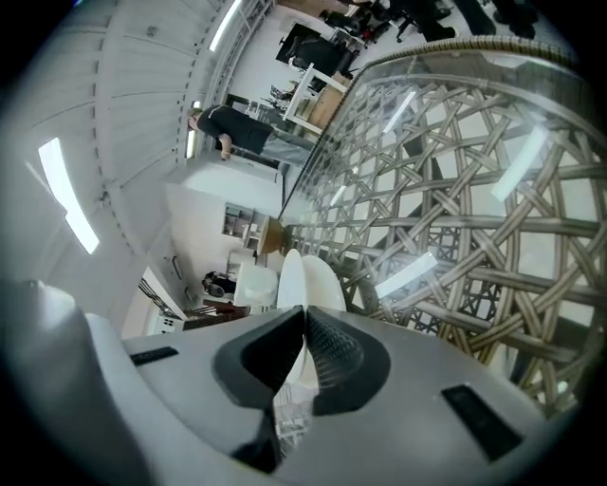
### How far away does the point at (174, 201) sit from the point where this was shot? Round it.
Its depth is about 254 cm.

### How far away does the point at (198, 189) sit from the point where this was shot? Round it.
Its depth is about 255 cm.

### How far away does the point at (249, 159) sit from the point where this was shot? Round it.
Its depth is about 458 cm.

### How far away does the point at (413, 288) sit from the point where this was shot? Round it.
Its depth is about 9 cm.

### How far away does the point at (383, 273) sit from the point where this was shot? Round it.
Its depth is about 11 cm.

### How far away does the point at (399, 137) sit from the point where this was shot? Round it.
Its depth is about 12 cm.

